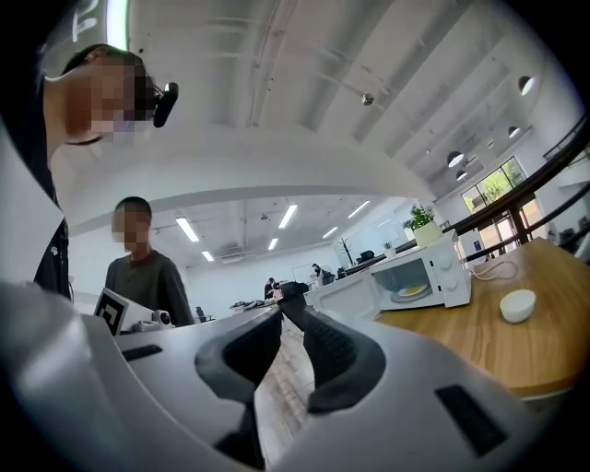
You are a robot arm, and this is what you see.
[request] How far is the point at (395, 273) away from the plate @ (412, 292)?
(A) 0.23m
(B) 0.40m
(C) 0.14m
[reply] (A)
[request] Tell me the distance from the viewpoint to the plate @ (412, 292).
(A) 0.88m
(B) 0.53m
(C) 0.31m
[reply] (B)
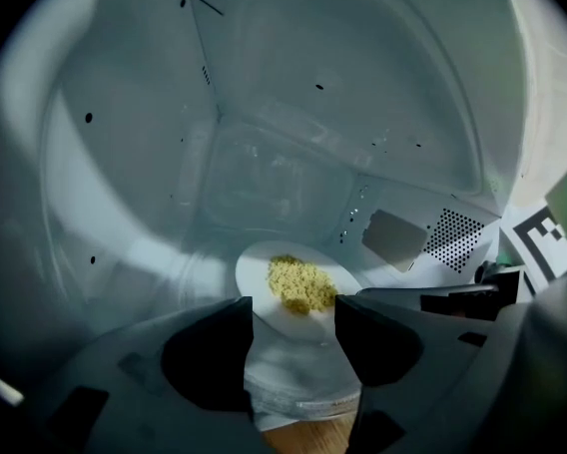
[request] How far is the point at (423, 184) away from the point at (347, 209)?
(A) 0.32m
(B) 0.15m
[reply] (B)
[request] Tell me the distance from the viewpoint to the point at (187, 136).
(A) 0.06m
(B) 0.13m
(C) 0.03m
[reply] (B)
